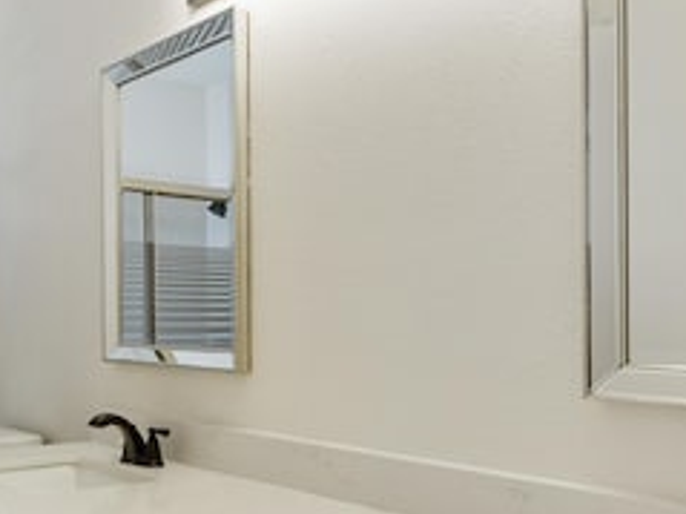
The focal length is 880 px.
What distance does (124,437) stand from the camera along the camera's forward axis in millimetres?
2108

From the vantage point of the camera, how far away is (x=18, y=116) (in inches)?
117

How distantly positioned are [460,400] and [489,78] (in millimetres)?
514

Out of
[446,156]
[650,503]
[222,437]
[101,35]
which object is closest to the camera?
[650,503]

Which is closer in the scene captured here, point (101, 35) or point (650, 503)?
point (650, 503)

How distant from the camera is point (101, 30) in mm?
2505

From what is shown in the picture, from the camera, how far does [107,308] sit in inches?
93.3

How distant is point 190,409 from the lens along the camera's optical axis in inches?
81.0

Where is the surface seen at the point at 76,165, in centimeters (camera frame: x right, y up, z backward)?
(-80, 27, -263)

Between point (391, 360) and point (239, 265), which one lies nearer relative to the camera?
point (391, 360)

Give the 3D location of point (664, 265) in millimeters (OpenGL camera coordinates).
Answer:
(423, -17, -1195)

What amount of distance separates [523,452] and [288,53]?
0.96 meters

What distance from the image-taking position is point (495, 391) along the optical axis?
138 centimetres

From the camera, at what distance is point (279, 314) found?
1.83 meters

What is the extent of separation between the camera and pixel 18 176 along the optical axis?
298 centimetres

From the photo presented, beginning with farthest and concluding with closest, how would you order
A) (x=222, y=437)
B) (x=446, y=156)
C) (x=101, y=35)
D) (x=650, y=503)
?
(x=101, y=35)
(x=222, y=437)
(x=446, y=156)
(x=650, y=503)

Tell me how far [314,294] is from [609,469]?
0.71m

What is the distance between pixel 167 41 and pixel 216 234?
1.68ft

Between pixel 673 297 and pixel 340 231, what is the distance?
683 millimetres

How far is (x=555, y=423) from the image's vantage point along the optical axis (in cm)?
130

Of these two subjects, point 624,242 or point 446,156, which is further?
point 446,156

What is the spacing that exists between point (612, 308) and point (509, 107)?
365mm

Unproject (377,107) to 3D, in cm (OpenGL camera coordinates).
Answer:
(6, 26, -164)
